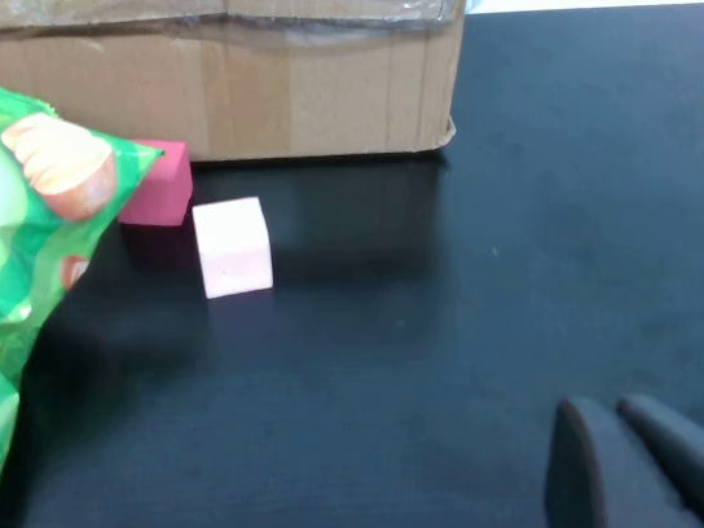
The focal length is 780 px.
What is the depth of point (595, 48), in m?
0.62
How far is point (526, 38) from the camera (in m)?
0.63
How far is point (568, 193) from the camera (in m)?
0.49
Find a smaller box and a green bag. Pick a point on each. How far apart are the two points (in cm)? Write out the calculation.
Smaller box: at (231, 228), depth: about 41.2 cm
Green bag: at (4, 193), depth: about 34.6 cm
Difference in the image plane: about 9.4 cm
Depth difference = 41.2 - 34.6 = 6.6 cm
Distance = sqrt(difference in the image plane^2 + depth difference^2) = sqrt(9.4^2 + 6.6^2) = 11.5 cm
